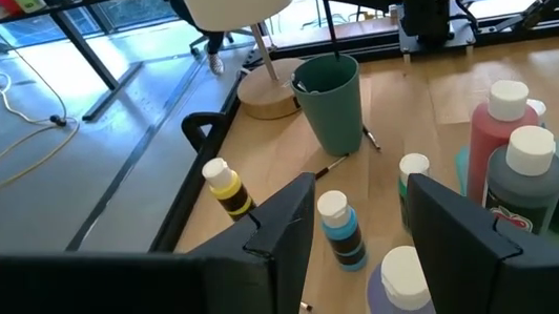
With the camera looking straight north, which compass direction, east or west, leads from the yellow bottle at (226, 188) toward the blue-capped bottle at (339, 230)? Answer: east
If the gripper moved left, as seen from its wrist camera, would that carry it toward the yellow bottle at (226, 188)? Answer: yes
